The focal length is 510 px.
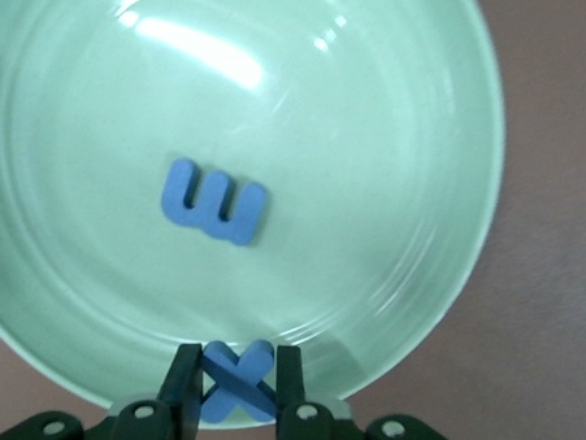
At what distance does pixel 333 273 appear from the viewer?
0.190 meters

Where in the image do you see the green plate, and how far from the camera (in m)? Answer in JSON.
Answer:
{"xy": [18, 42], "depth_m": 0.175}

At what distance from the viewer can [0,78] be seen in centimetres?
17.7

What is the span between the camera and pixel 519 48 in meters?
0.179

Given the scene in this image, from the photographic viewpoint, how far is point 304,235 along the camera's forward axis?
0.189m

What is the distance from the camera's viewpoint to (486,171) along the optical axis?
16.2cm

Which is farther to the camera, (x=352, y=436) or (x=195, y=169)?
(x=195, y=169)

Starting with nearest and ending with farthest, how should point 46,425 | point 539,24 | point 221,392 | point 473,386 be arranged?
point 46,425, point 221,392, point 539,24, point 473,386

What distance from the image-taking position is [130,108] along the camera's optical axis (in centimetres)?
18.3

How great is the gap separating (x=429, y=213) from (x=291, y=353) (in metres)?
0.067

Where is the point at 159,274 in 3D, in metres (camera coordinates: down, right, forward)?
(0.021, -0.052, 0.195)

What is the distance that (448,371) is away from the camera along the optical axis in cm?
20.2

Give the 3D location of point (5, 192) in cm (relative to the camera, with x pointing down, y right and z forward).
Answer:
(-1.0, -11.0, 18.7)

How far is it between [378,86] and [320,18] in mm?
31

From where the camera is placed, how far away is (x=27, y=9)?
17.2 centimetres

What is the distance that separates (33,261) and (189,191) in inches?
2.71

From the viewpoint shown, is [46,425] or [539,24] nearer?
[46,425]

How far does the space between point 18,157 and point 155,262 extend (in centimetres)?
6.6
